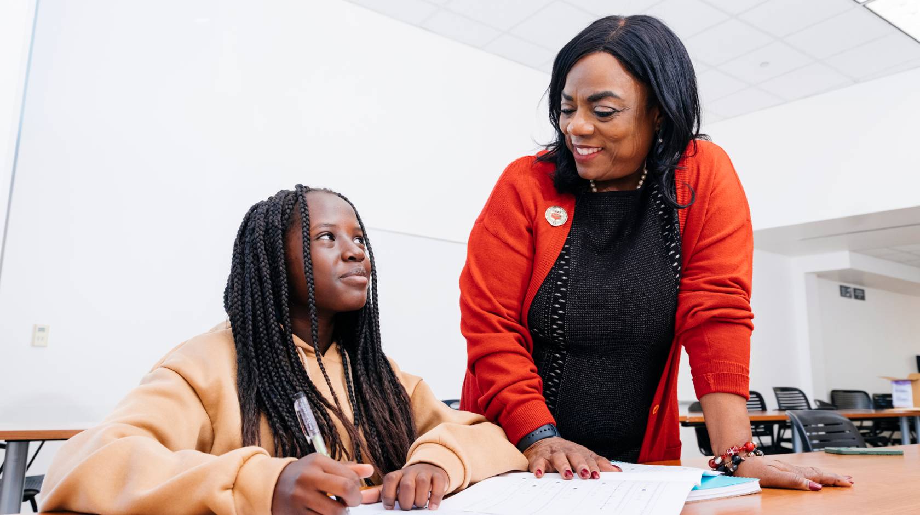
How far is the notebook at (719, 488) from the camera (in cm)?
75.4
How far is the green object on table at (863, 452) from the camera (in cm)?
129.3
